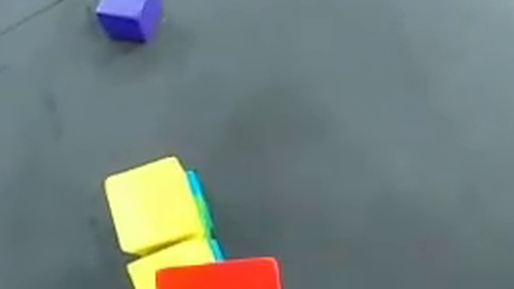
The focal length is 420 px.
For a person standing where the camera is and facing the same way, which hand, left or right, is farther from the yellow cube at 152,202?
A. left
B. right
B
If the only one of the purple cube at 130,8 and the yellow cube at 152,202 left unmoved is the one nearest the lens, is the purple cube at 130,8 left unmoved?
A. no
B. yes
A
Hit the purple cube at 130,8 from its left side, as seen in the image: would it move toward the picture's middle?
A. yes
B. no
A
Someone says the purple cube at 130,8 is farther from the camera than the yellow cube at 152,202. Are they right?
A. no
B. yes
B
